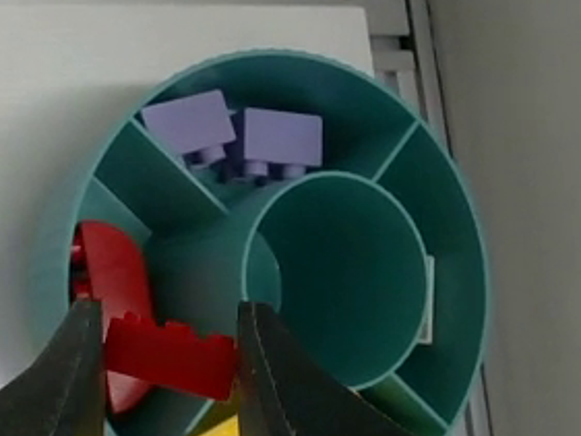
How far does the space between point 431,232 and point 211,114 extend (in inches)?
3.51

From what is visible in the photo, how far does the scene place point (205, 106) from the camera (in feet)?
0.927

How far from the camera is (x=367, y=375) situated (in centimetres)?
23.9

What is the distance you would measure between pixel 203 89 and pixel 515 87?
7.59 inches

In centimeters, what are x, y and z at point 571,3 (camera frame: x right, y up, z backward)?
(12.5, 9.6, -37.8)

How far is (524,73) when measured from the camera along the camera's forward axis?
1.332 feet

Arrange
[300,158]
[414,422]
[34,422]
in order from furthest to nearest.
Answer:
[300,158] > [414,422] > [34,422]

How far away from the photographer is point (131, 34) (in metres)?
0.337

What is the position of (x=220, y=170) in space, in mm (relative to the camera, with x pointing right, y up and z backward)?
(-27, 18, -303)

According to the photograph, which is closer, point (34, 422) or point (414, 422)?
point (34, 422)

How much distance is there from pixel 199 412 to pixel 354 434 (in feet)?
0.520

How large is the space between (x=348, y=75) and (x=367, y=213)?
0.162ft

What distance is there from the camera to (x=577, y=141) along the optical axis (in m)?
0.382

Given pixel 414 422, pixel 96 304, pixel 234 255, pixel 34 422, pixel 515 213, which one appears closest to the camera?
pixel 34 422

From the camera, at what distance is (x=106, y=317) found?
0.247 m

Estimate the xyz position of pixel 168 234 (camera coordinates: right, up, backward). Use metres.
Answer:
(-0.044, -0.006, -0.288)

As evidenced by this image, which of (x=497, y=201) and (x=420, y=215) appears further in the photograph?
(x=497, y=201)

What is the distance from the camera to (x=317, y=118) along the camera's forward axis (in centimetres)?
30.3

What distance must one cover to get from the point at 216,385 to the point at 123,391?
12.0 centimetres

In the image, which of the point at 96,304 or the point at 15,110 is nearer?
the point at 96,304

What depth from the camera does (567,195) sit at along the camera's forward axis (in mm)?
392

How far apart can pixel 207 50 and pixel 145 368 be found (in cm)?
23.7

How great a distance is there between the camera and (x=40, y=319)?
0.892 feet
